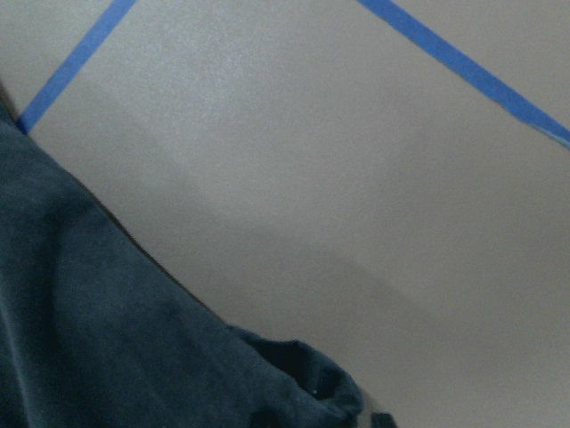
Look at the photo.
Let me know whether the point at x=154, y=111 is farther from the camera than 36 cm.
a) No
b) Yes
a
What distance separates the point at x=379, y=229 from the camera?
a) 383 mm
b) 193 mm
b
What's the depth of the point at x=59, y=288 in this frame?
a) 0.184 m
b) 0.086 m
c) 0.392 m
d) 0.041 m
a
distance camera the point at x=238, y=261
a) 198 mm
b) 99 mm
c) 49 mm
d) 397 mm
a
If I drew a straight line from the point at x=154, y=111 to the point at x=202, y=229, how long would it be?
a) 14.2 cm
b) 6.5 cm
b
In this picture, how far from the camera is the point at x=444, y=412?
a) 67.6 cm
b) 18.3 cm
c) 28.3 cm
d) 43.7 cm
b
